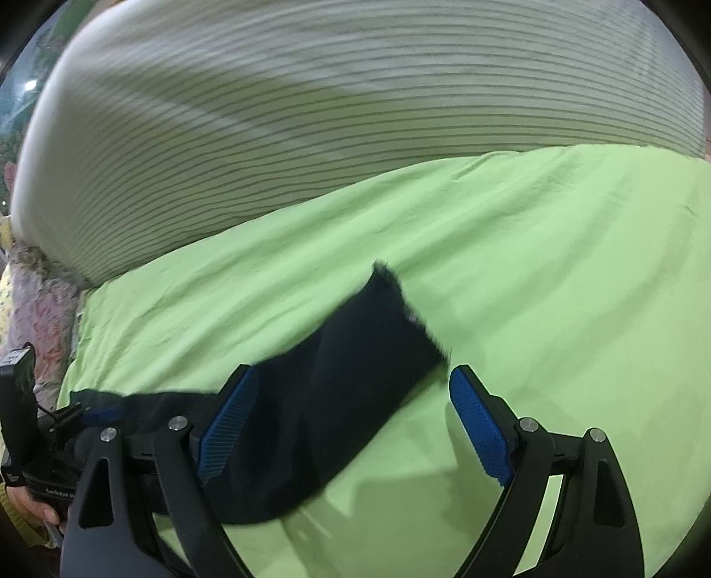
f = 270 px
A string stretched from the surface at x=368, y=372 to the surface at x=215, y=330 would measure 0.131 metres.
From the lens, the surface at x=332, y=315 is about 0.178 metres away.
Straight-line distance, the surface at x=332, y=315 to the surface at x=326, y=323: 0.006 metres.
The estimated depth of the surface at x=379, y=228 from the camera is 0.197 metres.
